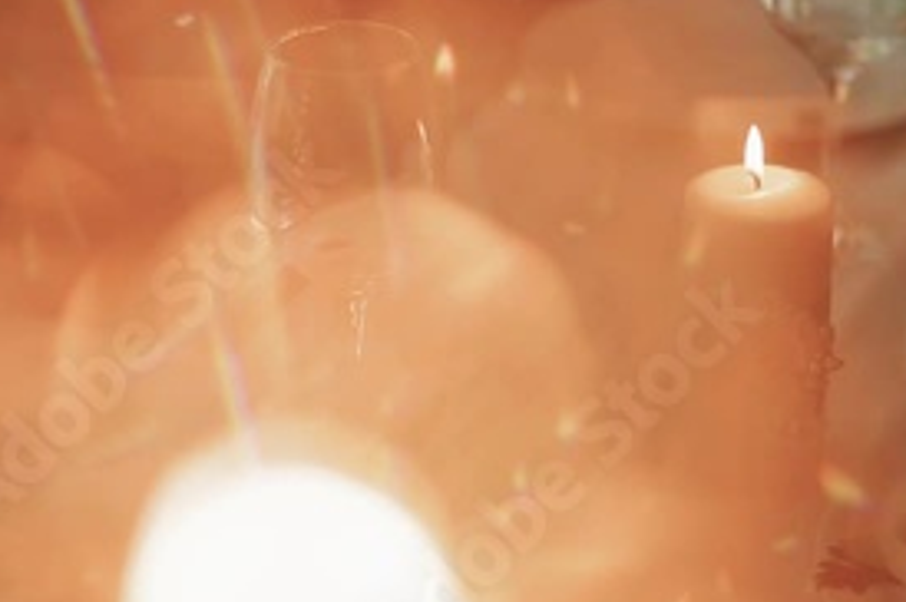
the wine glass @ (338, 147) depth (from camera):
1.156 m.
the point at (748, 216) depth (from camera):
1.123 m.
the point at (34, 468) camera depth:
1.150 m.
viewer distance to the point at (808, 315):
1.133 m.
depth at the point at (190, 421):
1.192 m.
